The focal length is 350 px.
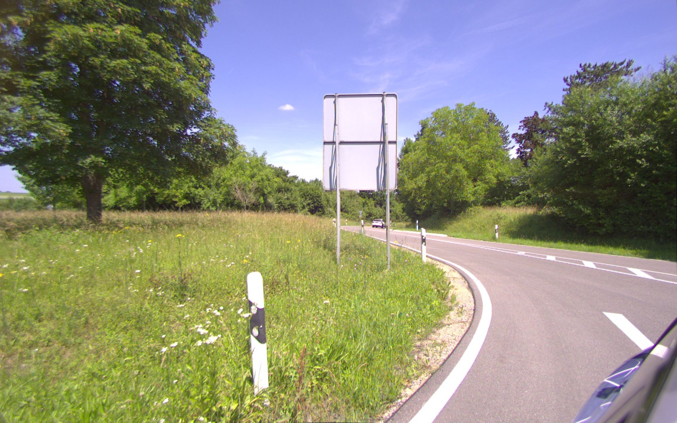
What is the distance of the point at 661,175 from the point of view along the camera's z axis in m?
16.4

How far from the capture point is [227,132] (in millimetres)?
15873

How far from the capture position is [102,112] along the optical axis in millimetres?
11493

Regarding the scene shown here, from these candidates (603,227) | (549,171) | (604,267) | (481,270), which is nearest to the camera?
(481,270)

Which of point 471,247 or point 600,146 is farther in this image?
point 600,146

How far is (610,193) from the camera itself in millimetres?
19147

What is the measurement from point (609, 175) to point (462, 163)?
42.6 feet

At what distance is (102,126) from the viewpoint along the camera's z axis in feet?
45.6

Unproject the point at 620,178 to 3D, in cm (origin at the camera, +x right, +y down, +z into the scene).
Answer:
(1463, -145, 1786)

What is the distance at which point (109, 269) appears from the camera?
6.49 m

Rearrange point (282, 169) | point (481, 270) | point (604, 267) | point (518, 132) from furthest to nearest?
point (282, 169), point (518, 132), point (604, 267), point (481, 270)

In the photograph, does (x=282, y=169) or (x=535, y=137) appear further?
(x=282, y=169)

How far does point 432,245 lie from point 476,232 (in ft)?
45.8

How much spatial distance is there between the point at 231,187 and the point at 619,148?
1442 inches

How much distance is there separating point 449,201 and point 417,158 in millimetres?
5721

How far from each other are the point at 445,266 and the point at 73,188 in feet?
49.4

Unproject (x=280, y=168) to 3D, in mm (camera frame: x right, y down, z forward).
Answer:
(-10243, -7293, 67478)

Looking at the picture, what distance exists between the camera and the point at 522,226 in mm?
24890

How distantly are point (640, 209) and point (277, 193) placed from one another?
40579 mm

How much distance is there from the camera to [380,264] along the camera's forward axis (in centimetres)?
894

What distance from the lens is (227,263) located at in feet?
21.1

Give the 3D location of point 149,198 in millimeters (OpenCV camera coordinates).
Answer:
(-25949, -1135, 49177)

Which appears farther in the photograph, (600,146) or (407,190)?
(407,190)
